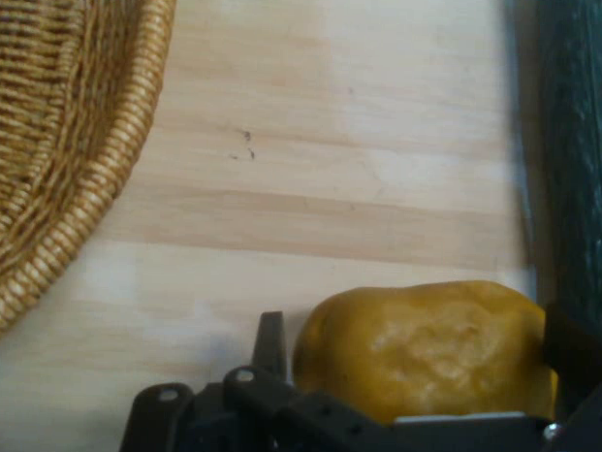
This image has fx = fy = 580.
- What's the 3D distance the point at x=356, y=161 to the point at x=554, y=207, in cm?
- 8.3 cm
- Can you see whether the point at x=325, y=226 or the potato at pixel x=429, y=347 is farther from the camera?
- the point at x=325, y=226
- The point at x=478, y=371 nearer to the lens than the point at x=356, y=161? Write 1 for yes and 0 for no.
- 1
- What's the as-the-crow-flies distance from the point at x=289, y=208 to the potato at pixel x=429, y=347, in cm?
- 9.5 cm
- how far away is the point at x=505, y=209 from the point at x=478, y=371
I need it in cm.
- 10.9 cm
